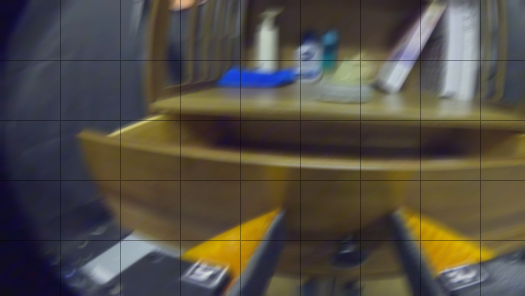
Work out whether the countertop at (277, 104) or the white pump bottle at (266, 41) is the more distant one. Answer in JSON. {"result": "white pump bottle"}
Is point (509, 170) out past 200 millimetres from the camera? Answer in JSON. {"result": false}
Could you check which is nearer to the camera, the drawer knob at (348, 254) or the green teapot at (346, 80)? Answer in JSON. {"result": "drawer knob"}
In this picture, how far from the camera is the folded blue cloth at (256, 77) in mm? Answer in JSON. {"result_mm": 453}
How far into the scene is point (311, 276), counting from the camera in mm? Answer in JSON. {"result_mm": 176}
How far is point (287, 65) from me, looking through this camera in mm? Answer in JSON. {"result_mm": 563}
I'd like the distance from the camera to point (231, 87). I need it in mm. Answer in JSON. {"result_mm": 427}
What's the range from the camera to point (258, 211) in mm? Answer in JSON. {"result_mm": 157}
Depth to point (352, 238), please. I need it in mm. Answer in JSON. {"result_mm": 143}
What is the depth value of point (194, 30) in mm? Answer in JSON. {"result_mm": 367}
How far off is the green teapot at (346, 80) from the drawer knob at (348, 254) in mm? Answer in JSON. {"result_mm": 236}
